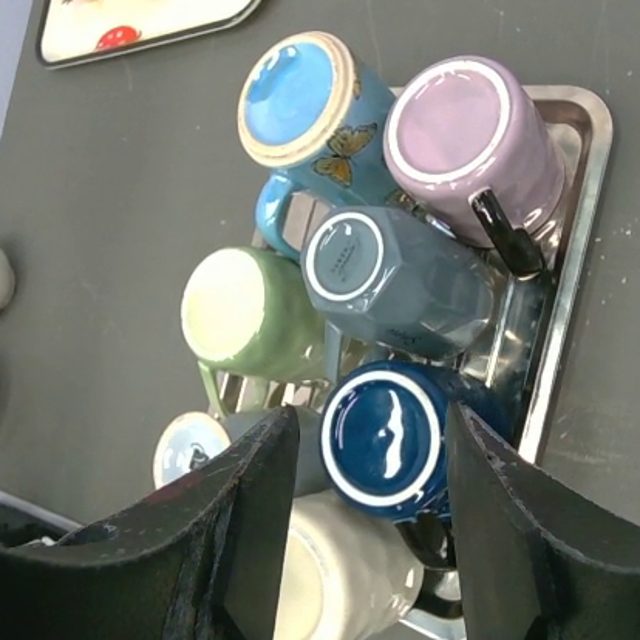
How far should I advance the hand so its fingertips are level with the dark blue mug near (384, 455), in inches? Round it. 3 in from the fingertips.
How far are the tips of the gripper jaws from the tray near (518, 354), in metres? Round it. Something like 0.24 m.
